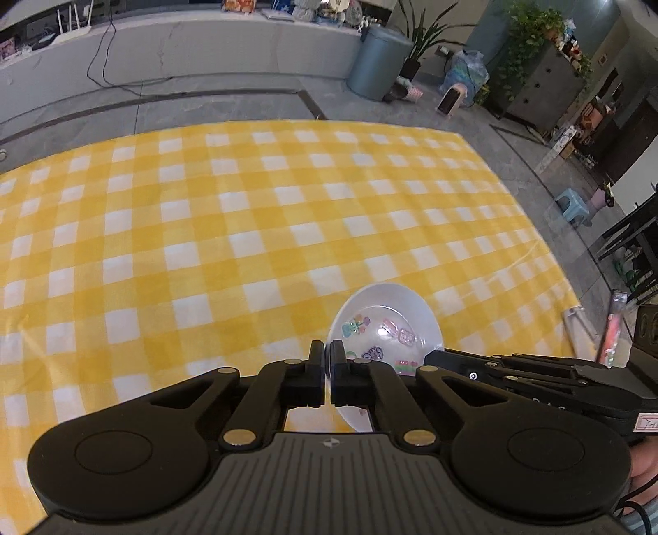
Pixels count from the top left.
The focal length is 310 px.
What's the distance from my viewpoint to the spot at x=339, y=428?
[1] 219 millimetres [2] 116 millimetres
[1] 219 millimetres
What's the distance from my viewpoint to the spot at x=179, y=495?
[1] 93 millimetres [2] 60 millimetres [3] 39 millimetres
[3] 39 millimetres
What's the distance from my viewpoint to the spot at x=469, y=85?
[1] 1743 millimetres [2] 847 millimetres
[1] 1743 millimetres
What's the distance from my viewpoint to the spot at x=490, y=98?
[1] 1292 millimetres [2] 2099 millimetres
[2] 2099 millimetres
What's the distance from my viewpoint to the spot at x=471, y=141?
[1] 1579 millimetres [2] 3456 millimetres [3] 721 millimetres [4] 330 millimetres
[1] 1579 millimetres
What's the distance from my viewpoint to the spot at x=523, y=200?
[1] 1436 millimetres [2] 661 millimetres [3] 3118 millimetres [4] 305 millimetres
[1] 1436 millimetres
